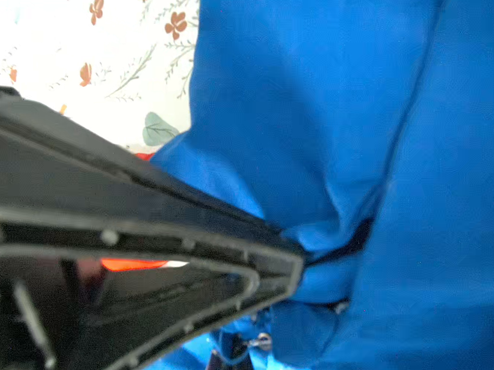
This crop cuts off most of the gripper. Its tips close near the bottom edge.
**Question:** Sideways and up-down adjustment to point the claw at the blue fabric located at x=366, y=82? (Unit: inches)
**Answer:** right: 1.4 inches; up: 3.4 inches

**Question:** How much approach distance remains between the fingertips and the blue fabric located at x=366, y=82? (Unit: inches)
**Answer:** 0.5 inches

